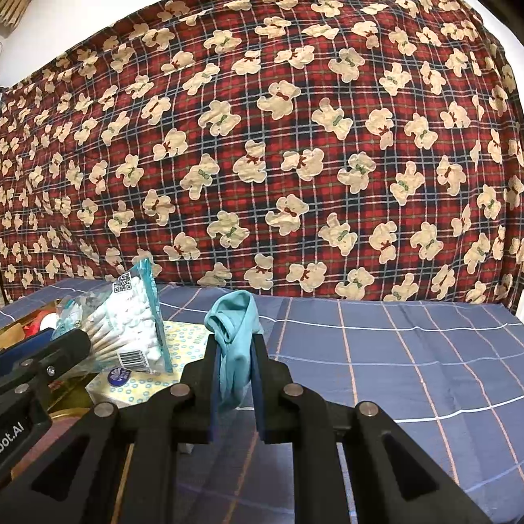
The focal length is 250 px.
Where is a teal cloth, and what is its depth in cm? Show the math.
Pixel: (233, 317)
Edge pixels: (227, 294), (245, 390)
Size in the image = √((245 − 227)² + (390 − 294)²) = 98 px
Physical size ≈ 4.5 cm
Distance = focal length × physical size ÷ size in the image = 250 × 4.5 ÷ 98 = 11.5 cm
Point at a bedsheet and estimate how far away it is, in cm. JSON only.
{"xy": [387, 359], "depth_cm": 25.2}
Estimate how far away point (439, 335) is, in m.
0.28
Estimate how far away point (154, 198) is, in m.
0.45
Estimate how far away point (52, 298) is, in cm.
46.7
